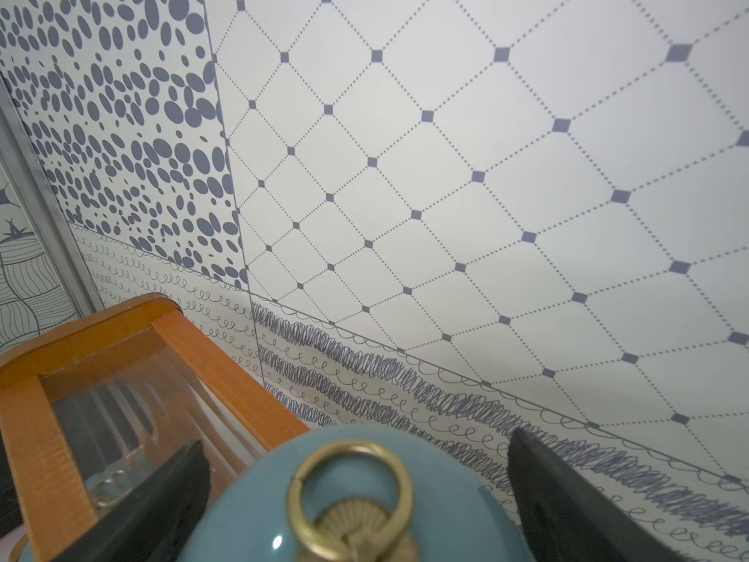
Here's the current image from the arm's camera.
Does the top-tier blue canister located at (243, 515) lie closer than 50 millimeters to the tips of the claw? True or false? True.
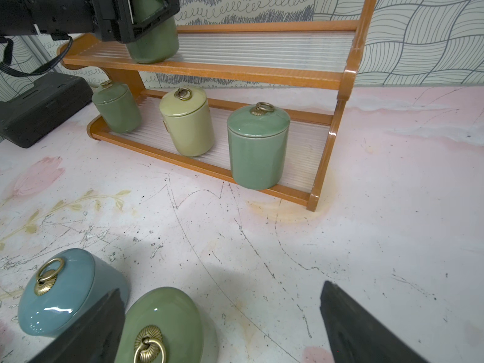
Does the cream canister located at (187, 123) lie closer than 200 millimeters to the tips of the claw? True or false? False.
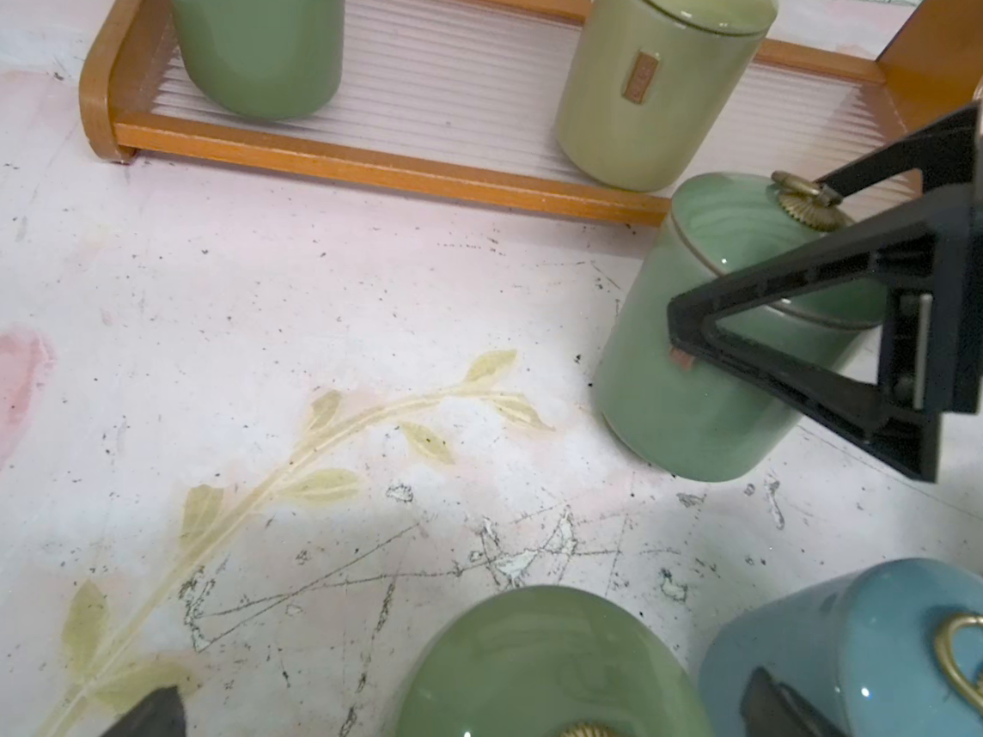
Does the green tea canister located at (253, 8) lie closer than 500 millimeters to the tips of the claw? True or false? True.
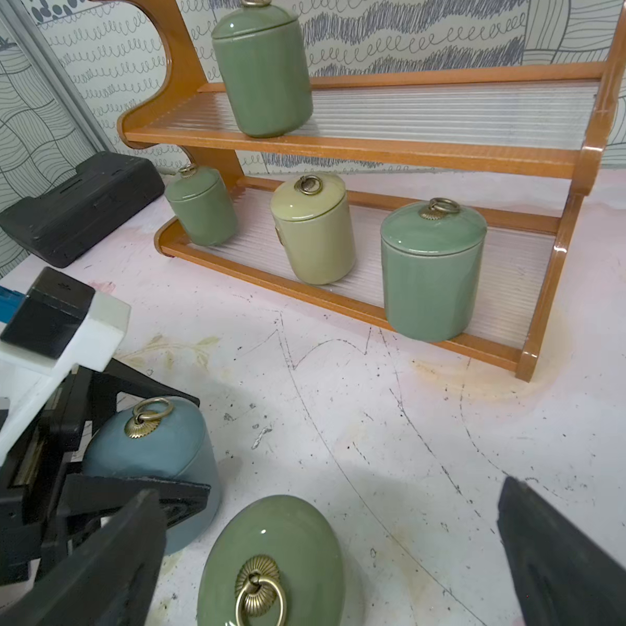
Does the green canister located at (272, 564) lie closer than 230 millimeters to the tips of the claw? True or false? True.
